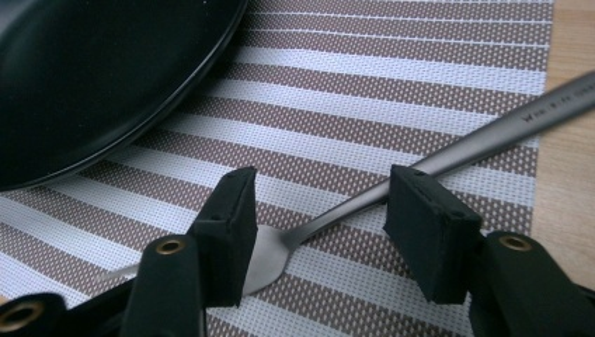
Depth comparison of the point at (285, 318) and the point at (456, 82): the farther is the point at (456, 82).
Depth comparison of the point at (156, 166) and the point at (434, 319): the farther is the point at (156, 166).
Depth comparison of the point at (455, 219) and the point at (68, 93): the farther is the point at (68, 93).
